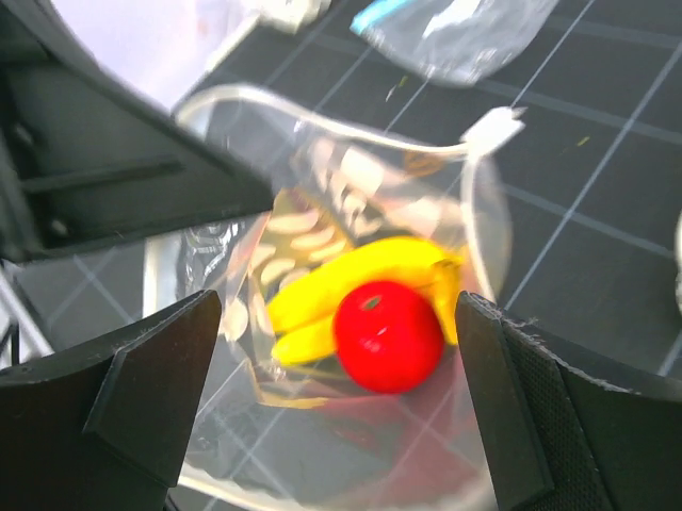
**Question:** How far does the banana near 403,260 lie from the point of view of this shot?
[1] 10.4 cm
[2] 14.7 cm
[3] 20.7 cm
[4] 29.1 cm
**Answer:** 4

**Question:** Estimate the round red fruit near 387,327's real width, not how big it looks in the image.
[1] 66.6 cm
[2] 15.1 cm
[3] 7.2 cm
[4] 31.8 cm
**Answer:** 3

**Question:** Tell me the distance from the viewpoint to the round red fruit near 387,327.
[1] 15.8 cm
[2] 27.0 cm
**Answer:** 2

